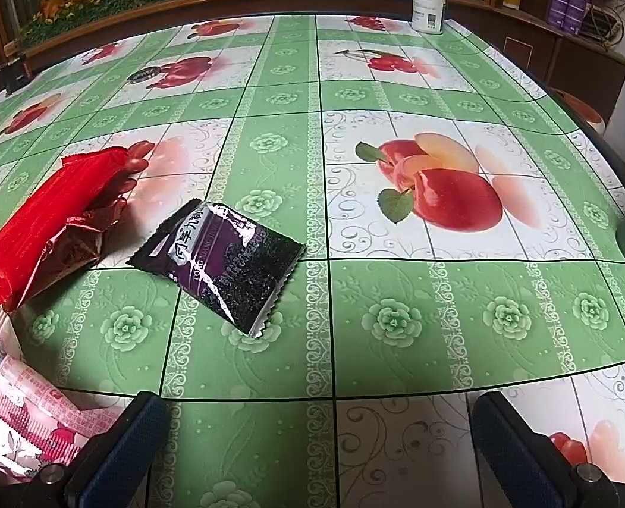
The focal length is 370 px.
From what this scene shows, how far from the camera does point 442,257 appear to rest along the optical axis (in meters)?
0.151

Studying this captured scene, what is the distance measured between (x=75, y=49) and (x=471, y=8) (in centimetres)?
134.0

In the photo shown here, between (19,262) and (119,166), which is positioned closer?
(19,262)

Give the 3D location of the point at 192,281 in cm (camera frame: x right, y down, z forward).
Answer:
(-4.4, 0.9, 13.1)

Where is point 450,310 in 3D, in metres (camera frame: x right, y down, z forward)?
(0.053, 0.021, 0.132)

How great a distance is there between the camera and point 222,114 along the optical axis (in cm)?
24.4

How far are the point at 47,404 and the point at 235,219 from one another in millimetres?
99

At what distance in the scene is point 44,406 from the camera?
0.279 ft

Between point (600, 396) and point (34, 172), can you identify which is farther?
point (34, 172)

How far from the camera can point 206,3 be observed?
0.923m

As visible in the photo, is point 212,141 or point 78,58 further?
point 78,58

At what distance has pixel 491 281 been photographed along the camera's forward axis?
142 mm

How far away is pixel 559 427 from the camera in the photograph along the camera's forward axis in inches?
3.85

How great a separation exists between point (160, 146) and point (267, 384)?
0.578ft

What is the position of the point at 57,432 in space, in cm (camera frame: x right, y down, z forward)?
(-8.0, 5.3, 8.4)

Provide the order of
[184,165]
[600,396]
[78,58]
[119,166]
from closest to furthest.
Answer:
[600,396], [119,166], [184,165], [78,58]

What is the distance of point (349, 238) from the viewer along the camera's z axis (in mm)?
157

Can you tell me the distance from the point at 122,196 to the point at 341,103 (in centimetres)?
16.1

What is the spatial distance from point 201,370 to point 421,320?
0.082 metres

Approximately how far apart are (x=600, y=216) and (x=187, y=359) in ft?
0.787

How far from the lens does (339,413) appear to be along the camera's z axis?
10.7cm

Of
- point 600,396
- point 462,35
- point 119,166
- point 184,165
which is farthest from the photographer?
point 462,35

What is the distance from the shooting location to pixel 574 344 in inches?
4.72
